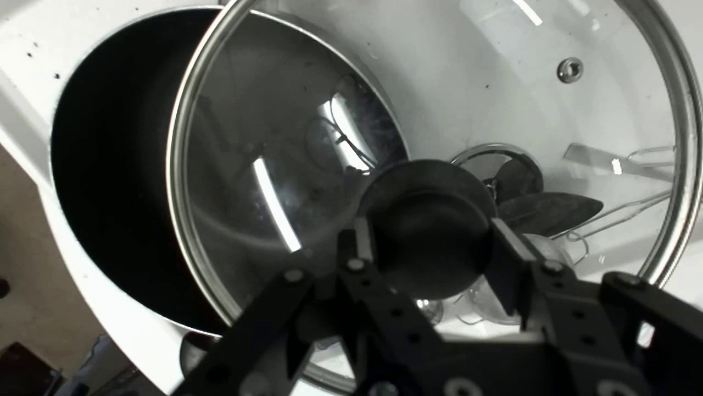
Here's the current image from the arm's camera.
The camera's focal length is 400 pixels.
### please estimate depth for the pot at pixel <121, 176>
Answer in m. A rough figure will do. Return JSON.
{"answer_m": 0.35}

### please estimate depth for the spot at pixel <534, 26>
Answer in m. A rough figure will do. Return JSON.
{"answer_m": 0.31}

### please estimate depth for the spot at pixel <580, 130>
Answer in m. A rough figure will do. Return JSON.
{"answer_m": 0.33}

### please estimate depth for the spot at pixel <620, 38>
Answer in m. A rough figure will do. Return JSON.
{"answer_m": 0.30}

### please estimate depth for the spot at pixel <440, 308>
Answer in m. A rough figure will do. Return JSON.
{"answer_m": 0.38}

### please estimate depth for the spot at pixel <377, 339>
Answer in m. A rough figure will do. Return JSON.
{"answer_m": 0.09}

